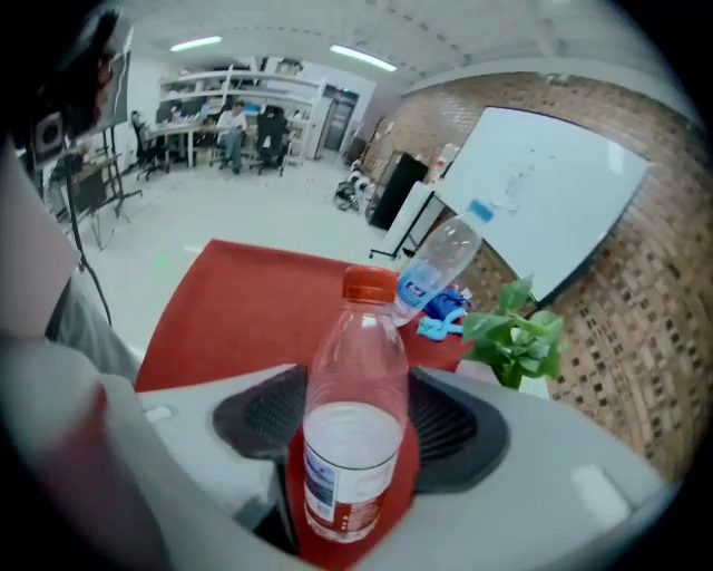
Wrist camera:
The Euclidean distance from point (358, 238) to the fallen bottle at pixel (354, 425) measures two hundred eighteen centimetres.
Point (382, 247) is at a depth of two hundred twenty centimetres.
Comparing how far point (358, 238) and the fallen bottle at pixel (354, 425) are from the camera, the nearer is the fallen bottle at pixel (354, 425).
